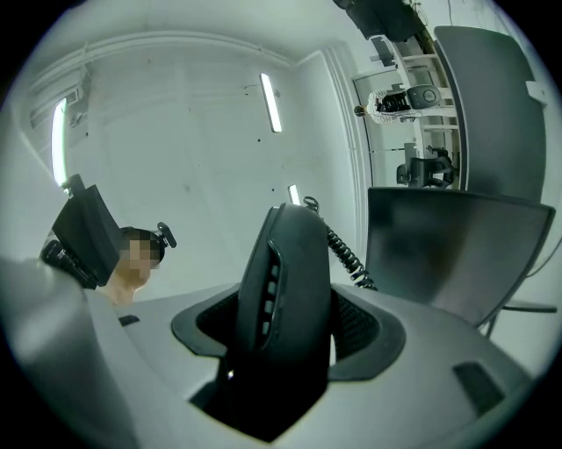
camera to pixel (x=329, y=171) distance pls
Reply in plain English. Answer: Relative to the camera, pixel (x=329, y=171) sits at a depth of 315.5 centimetres.
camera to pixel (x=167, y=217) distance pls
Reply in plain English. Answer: Relative to the camera, pixel (x=167, y=217) sits at a depth of 163.2 centimetres.
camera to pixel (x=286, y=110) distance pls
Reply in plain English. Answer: Relative to the camera, pixel (x=286, y=110) sits at a depth of 264.1 centimetres.
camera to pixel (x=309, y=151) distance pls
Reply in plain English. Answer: Relative to the camera, pixel (x=309, y=151) sits at a depth of 330.5 centimetres.
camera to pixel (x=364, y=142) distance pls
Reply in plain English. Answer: Relative to the camera, pixel (x=364, y=142) sits at a depth of 240.5 centimetres.
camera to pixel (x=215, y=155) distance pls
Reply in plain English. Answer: Relative to the camera, pixel (x=215, y=155) sits at a depth of 195.6 centimetres.
